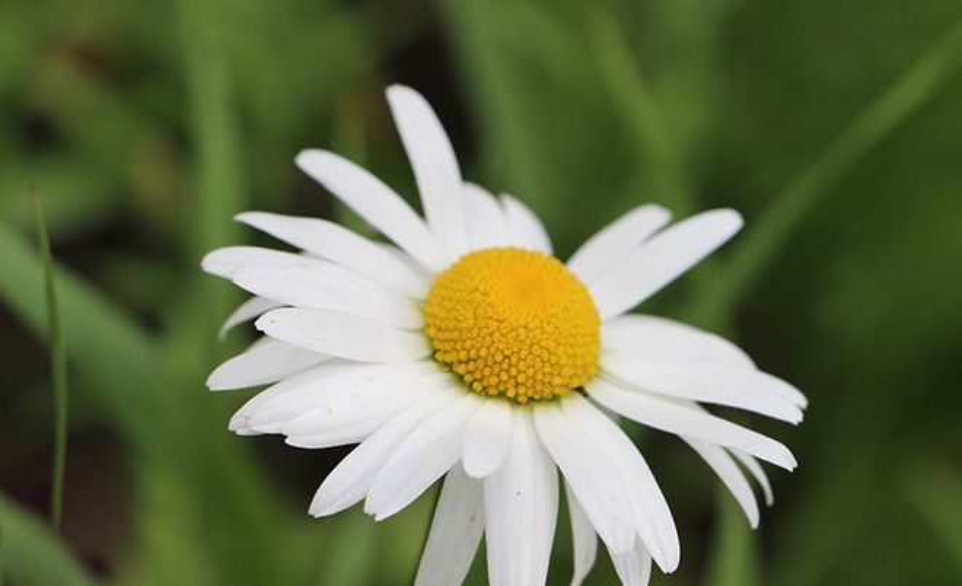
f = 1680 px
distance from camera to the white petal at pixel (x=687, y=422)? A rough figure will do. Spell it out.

one hundred thirty-five millimetres

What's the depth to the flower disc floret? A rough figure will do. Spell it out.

one hundred thirty-nine millimetres

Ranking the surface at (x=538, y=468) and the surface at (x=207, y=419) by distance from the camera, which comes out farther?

the surface at (x=207, y=419)

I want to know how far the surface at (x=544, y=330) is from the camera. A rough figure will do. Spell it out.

one hundred thirty-nine millimetres

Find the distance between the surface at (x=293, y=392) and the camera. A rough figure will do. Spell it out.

one hundred thirty millimetres

